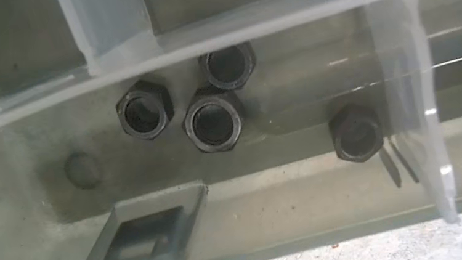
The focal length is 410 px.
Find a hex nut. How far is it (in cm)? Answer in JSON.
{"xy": [146, 105], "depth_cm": 15.9}
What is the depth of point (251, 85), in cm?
15.9
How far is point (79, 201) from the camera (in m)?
0.177
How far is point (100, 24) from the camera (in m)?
0.102
